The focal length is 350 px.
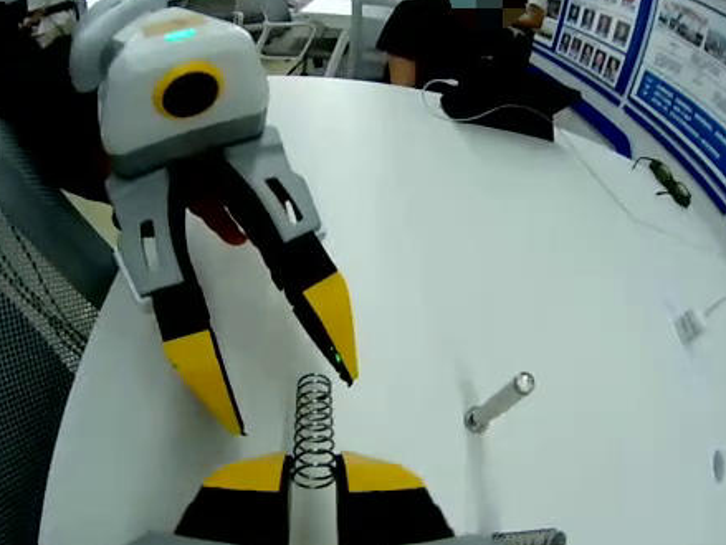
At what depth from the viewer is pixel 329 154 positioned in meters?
0.366

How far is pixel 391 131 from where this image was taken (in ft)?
1.416

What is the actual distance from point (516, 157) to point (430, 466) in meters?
0.439

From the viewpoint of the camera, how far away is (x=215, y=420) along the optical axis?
0.549ft

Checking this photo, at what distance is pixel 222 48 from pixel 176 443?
0.190 metres

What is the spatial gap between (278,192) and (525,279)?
0.226 meters

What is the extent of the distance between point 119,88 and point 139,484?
188 millimetres

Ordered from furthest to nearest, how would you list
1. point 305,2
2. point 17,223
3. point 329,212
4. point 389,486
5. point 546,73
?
point 305,2
point 546,73
point 329,212
point 17,223
point 389,486

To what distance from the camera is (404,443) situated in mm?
178

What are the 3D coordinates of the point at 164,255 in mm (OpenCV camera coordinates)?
(-78, -8, 123)

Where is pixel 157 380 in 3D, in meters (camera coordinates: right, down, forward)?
(-0.120, 0.064, 0.174)

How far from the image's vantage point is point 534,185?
1.341 ft

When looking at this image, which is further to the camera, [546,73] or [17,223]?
[546,73]

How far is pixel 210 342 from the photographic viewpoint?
125mm

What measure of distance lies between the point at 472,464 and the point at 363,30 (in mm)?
1213

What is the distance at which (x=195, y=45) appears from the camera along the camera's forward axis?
0.094 m

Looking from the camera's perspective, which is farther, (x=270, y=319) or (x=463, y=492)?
(x=270, y=319)

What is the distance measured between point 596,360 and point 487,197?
0.204m

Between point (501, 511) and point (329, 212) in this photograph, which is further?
point (329, 212)

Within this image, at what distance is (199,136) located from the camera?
4.97 inches

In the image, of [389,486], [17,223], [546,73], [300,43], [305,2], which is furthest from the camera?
[305,2]

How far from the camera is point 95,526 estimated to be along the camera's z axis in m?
0.106

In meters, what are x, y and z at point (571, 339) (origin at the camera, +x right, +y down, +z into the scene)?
(0.175, 0.052, 0.249)
